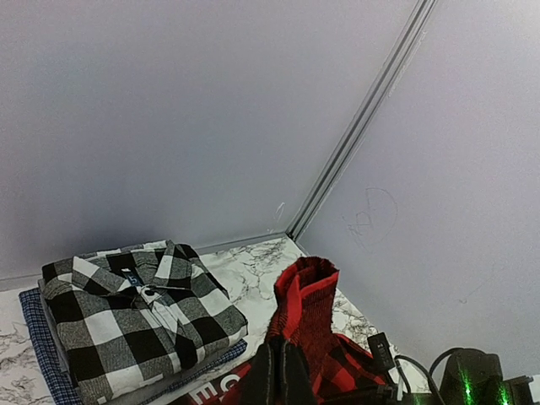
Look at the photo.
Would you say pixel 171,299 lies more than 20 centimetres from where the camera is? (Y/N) Y
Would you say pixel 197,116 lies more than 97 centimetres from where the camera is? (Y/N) N
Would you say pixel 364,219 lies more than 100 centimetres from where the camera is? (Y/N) N
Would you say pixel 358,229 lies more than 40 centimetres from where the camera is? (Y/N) Y
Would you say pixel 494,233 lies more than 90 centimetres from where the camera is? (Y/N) N
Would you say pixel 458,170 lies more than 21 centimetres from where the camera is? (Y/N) Y
